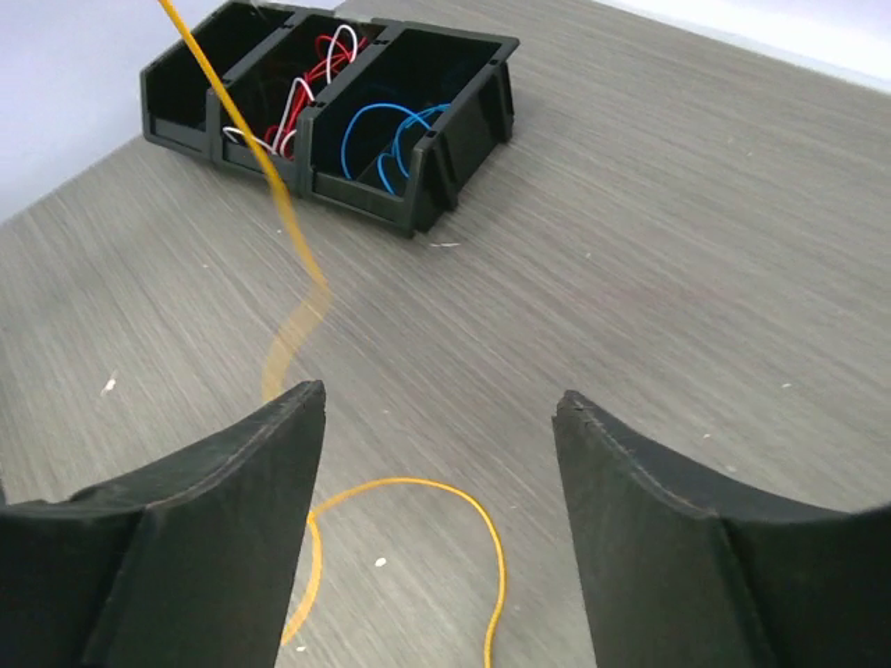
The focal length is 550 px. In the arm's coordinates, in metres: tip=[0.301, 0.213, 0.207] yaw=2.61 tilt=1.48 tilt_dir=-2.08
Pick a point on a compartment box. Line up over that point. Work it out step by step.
Compartment box: at (409, 121)
Spot straight below the gripper: (512, 557)
Offset right in the image ≈ -0.071 m
Offset up in the image ≈ 0.392 m
Image right, in the arm's axes = (cos(yaw), sin(yaw)) = (cos(2.61), sin(2.61)) = (-0.862, 0.507)
Image up, in the arm's axes = (-sin(yaw), cos(yaw)) = (-0.507, -0.862)
Move = offset right × image right + offset up × image up = -0.071 × (-0.862, 0.507) + 0.392 × (-0.507, -0.862) = (-0.138, -0.374) m
New position = tip + move = (0.301, 0.213) + (-0.138, -0.374) = (0.163, -0.161) m
Distance to move = √((-0.138)² + (-0.374)²) = 0.399 m
Lined up already (within 0.02 m)? 0.399 ≥ 0.02, so no
